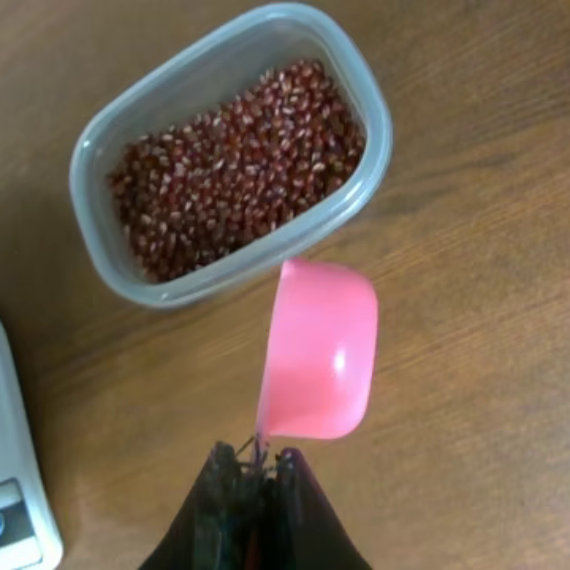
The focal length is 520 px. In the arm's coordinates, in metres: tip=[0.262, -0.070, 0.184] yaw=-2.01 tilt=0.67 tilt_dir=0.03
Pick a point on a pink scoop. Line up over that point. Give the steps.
Pink scoop: pixel (322, 342)
Going straight down, the gripper lands at: (389, 406)
Gap right in the image ~ 0.008 m, after correcting for the viewing angle (in raw pixels, the point is left of the landing spot)
Gap up in the image ~ 0.025 m
Image right, in the arm's axes = (cos(yaw), sin(yaw)) = (cos(-2.01), sin(-2.01)) = (-0.425, -0.905)
Image up, in the arm's axes = (-sin(yaw), cos(yaw)) = (0.905, -0.425)
Move = gap right * image right + gap up * image up = 0.008 * (-0.425, -0.905) + 0.025 * (0.905, -0.425) = (0.019, -0.018) m
New position = tip + move = (0.262, -0.070) + (0.019, -0.018) = (0.281, -0.088) m
Length of the move = sqrt(0.019**2 + (-0.018)**2) = 0.026 m
Lined up already (within 0.02 m)? 0.026 >= 0.02, so no
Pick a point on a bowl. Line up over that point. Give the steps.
Bowl: pixel (282, 32)
Going straight down, the gripper lands at: (389, 406)
Gap right in the image ~ -0.038 m
Gap up in the image ~ 0.183 m
Image right, in the arm's axes = (cos(yaw), sin(yaw)) = (cos(-2.01), sin(-2.01)) = (-0.425, -0.905)
Image up, in the arm's axes = (-sin(yaw), cos(yaw)) = (0.905, -0.425)
Move = gap right * image right + gap up * image up = -0.038 * (-0.425, -0.905) + 0.183 * (0.905, -0.425) = (0.182, -0.043) m
New position = tip + move = (0.262, -0.070) + (0.182, -0.043) = (0.444, -0.113) m
Length of the move = sqrt(0.182**2 + (-0.043)**2) = 0.187 m
Lined up already (within 0.02 m)? 0.187 >= 0.02, so no
